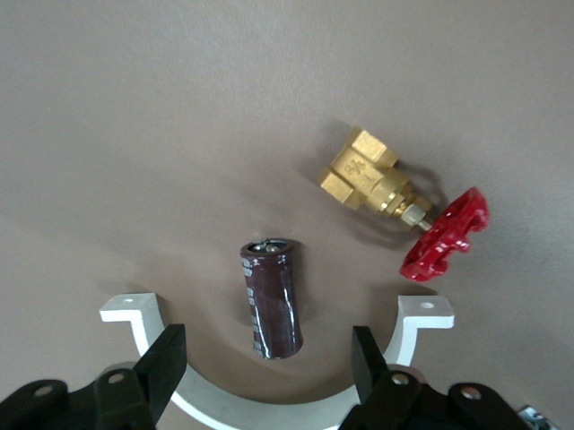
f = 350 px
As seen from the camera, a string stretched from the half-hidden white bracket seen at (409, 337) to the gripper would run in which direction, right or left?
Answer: Left.
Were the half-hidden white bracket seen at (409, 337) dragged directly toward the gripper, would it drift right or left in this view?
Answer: Left.
